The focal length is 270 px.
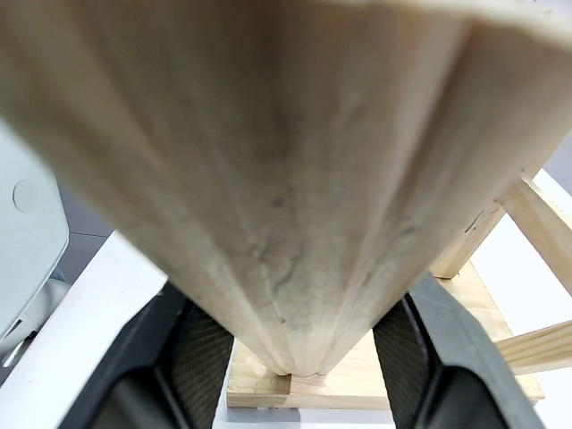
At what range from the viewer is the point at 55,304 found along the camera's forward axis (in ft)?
0.742

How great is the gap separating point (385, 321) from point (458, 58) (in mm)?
63

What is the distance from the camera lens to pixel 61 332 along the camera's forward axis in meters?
0.214

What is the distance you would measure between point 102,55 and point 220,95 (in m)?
0.011

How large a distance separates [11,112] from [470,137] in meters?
0.051

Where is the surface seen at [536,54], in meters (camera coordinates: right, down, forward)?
(0.022, -0.016, 0.024)

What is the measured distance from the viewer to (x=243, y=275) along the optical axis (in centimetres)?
5.3

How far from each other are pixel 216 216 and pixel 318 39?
2.3 cm

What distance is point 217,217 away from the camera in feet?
0.121

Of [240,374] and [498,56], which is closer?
[498,56]

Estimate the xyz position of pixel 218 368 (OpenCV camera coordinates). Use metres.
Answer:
(-0.021, 0.039, 0.074)

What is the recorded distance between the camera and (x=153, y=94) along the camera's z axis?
0.027m

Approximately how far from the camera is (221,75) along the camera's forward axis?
25 millimetres

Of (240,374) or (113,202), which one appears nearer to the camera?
(113,202)

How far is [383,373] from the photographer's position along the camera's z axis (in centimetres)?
7.6

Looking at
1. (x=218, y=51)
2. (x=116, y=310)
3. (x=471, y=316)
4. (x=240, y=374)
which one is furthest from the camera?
(x=116, y=310)

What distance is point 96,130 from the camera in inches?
1.17

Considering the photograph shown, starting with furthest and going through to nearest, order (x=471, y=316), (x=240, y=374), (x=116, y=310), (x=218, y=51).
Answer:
(x=116, y=310)
(x=240, y=374)
(x=471, y=316)
(x=218, y=51)

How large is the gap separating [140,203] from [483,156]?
0.042 meters

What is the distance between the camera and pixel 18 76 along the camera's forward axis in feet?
0.094

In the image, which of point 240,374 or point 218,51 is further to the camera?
point 240,374

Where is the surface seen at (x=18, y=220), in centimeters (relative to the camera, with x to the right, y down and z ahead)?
(-16.5, -0.4, 16.0)
